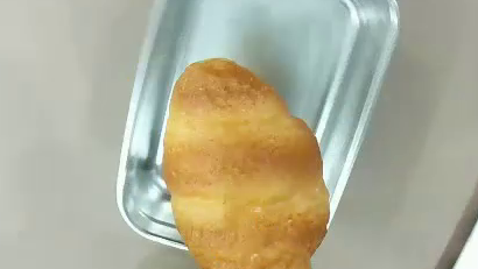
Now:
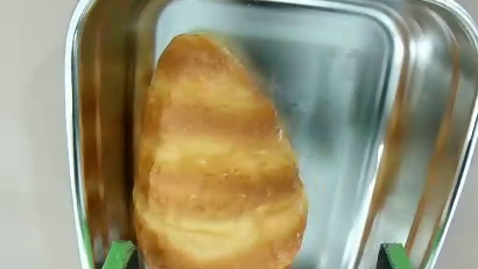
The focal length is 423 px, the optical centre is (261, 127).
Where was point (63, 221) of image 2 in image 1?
[104, 106]
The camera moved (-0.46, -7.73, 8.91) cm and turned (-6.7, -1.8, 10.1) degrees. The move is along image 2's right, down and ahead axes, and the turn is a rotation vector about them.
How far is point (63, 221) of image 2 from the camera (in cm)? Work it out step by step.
In image 1: (104, 106)
Lens distortion: too large to triangulate
Depth by eye ≈ 19.4 cm
